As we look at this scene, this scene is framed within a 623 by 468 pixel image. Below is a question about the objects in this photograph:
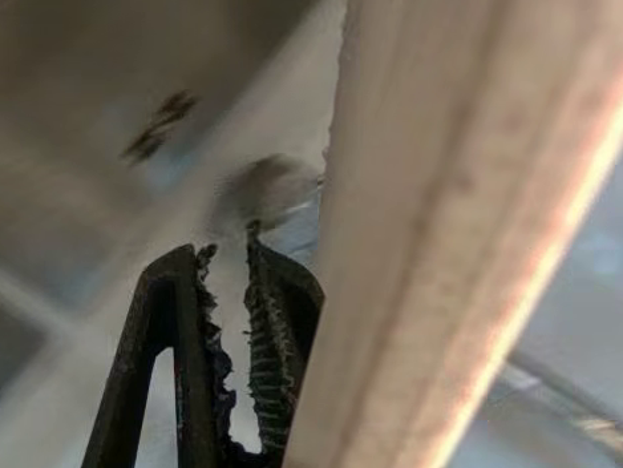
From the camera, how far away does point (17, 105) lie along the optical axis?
1.749 ft

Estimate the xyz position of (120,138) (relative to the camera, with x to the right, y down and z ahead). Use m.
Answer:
(-0.122, -0.060, 0.530)

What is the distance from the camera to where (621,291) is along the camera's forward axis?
2.081ft

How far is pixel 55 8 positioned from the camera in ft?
1.83

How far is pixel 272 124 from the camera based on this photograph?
55.0 cm

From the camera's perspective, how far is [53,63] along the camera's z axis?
1.784 ft

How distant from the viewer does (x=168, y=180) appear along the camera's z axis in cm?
52.4

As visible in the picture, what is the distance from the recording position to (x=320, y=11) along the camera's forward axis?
1.831ft

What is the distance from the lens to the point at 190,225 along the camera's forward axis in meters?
0.52

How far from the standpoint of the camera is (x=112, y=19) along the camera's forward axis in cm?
55.6
